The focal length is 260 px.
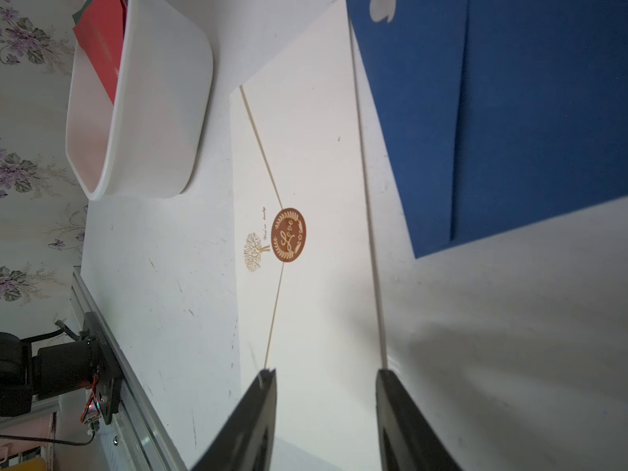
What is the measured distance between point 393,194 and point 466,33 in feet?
0.20

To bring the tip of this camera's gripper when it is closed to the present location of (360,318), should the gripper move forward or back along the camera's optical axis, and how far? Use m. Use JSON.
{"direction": "forward", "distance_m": 0.029}

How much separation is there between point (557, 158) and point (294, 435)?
168 mm

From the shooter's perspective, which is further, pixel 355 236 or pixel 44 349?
pixel 44 349

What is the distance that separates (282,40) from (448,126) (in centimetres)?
12.8

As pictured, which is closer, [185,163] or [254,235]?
[254,235]

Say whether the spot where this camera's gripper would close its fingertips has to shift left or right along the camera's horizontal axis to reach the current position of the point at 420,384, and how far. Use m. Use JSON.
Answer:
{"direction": "right", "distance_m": 0.040}

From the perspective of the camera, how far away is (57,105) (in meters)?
0.55

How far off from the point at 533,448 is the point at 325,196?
11.9 centimetres

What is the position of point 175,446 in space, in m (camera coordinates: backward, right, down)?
(-0.243, -0.125, 0.178)

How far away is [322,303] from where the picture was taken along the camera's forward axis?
139 mm

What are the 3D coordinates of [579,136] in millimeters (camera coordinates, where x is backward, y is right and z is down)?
(-76, 79, -27)

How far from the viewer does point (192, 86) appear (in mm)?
213

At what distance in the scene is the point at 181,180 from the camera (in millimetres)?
241

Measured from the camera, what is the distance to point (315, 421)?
0.14 meters

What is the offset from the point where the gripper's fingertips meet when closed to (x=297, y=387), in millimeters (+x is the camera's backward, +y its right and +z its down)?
(-53, -12, 29)

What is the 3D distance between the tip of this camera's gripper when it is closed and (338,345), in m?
0.04

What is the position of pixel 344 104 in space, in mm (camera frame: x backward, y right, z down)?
(-136, 16, -63)

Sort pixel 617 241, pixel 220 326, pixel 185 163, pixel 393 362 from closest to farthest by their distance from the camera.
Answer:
pixel 617 241 → pixel 393 362 → pixel 220 326 → pixel 185 163

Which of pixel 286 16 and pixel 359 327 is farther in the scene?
pixel 286 16

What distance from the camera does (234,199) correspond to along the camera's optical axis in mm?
199

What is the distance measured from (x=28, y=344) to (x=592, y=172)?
22.29 inches

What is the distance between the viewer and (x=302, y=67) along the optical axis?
6.21 inches

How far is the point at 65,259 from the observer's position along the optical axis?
0.60m

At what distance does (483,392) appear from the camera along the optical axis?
9.1cm

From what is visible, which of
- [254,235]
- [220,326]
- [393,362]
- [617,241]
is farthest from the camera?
[220,326]

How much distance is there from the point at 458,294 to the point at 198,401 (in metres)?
0.22
